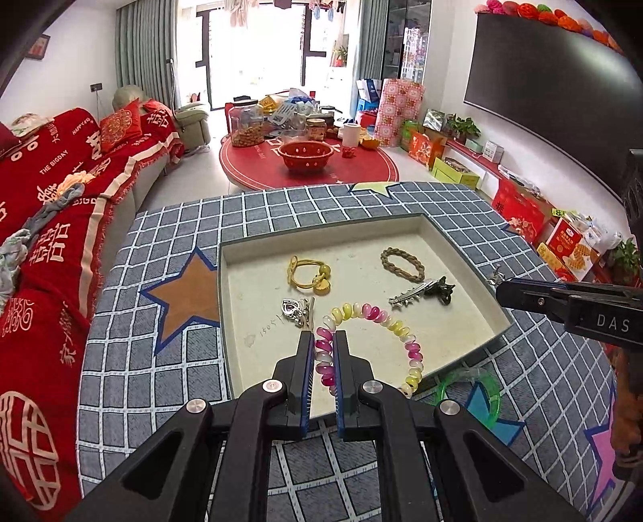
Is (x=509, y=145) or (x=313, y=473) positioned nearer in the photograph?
(x=313, y=473)

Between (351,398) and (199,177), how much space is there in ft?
6.740

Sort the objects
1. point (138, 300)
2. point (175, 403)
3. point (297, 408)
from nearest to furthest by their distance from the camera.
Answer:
point (297, 408), point (175, 403), point (138, 300)

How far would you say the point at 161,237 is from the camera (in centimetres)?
33.7

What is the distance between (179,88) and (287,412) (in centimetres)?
352.4

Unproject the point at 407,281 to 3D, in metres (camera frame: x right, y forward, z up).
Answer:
(0.101, 0.292, -0.008)

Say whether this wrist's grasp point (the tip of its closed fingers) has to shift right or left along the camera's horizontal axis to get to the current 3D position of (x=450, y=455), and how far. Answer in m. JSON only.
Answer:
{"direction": "right", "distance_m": 0.033}

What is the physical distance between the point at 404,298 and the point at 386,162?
0.789 metres

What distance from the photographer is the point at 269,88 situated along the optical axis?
3.429 m

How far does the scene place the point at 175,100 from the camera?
80.85 inches

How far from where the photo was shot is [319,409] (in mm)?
186

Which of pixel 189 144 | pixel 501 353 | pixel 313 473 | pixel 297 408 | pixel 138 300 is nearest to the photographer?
pixel 297 408

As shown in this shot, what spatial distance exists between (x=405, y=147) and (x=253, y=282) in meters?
2.588

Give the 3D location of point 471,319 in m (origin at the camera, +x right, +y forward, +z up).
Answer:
(0.177, 0.258, -0.053)

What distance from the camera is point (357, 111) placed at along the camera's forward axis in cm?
269.6

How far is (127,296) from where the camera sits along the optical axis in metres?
0.253

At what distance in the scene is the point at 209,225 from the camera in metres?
0.359

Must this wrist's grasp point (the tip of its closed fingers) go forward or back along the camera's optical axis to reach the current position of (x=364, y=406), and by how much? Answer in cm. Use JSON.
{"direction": "back", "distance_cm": 5.8}

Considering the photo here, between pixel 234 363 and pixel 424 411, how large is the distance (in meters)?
0.177

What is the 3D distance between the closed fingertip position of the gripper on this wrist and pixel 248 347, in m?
0.124

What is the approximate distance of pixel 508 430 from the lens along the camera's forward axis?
6.43 inches

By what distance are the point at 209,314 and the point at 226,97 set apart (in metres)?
4.764

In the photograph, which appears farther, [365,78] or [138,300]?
[365,78]

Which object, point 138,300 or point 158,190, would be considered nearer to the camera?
point 138,300

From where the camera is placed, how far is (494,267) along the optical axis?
12.87 inches

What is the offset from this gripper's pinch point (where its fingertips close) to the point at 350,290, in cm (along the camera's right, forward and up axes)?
(3.0, 14.6, 1.7)

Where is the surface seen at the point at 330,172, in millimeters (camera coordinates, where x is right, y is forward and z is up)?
(20, 773, 340)
